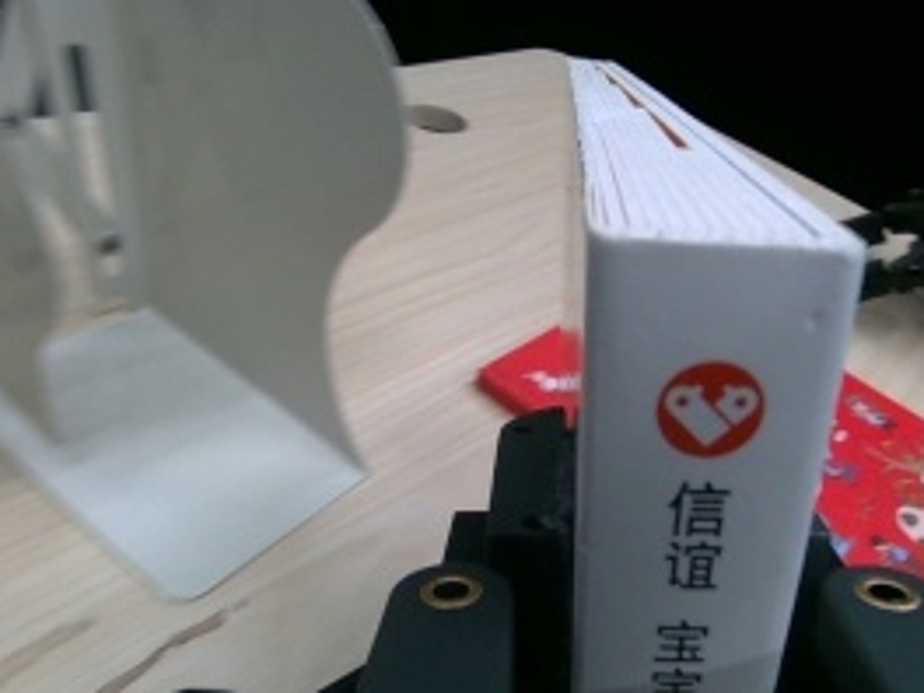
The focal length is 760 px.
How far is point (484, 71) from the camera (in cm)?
65.6
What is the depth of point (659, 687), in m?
0.069
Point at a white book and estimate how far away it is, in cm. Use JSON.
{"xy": [722, 264], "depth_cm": 5.1}
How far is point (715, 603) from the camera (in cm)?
6.4
